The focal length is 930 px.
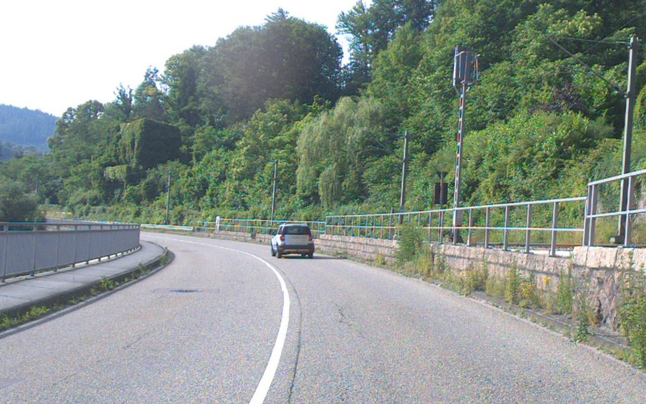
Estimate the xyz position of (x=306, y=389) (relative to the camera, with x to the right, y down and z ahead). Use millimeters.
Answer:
(-157, 1724, 8998)

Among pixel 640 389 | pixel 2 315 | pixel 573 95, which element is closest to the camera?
pixel 640 389

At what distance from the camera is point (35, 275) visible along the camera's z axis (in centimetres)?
2239

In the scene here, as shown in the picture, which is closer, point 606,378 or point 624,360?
point 606,378

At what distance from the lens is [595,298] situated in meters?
14.0

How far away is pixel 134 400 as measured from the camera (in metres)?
8.56

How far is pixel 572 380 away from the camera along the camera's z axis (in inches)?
374

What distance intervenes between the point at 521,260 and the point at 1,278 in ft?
35.2

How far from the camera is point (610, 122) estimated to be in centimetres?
5804

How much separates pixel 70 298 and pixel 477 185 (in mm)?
45059

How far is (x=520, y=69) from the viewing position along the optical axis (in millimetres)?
71466

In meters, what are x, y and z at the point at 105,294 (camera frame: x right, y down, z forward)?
(-4.85, 1.98, 21.36)

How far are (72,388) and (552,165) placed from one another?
140 feet

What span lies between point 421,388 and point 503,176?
152 ft

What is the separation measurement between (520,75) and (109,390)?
65.5m

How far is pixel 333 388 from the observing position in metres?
9.12

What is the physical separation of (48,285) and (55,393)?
472 inches

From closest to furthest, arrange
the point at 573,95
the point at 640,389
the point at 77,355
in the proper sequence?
the point at 640,389, the point at 77,355, the point at 573,95

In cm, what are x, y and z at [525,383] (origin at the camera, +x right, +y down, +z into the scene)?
(205, 175, 931)

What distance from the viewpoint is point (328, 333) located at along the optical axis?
45.6 ft

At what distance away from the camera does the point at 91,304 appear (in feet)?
61.5

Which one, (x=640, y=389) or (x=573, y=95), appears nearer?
(x=640, y=389)

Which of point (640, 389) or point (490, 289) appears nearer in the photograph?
point (640, 389)
